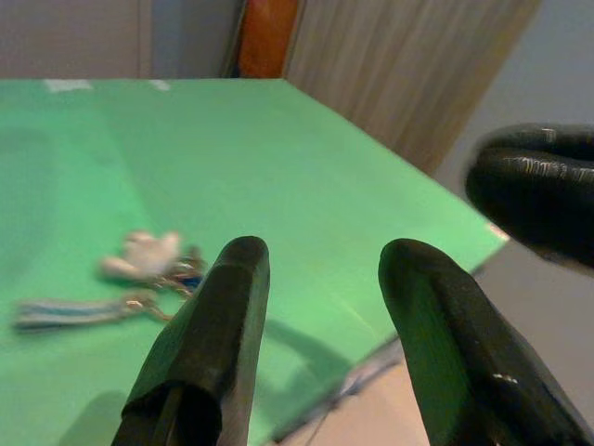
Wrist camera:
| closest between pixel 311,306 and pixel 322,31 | pixel 311,306 |
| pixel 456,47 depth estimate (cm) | 80.0 |
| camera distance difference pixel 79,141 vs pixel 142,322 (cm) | 15.8 |
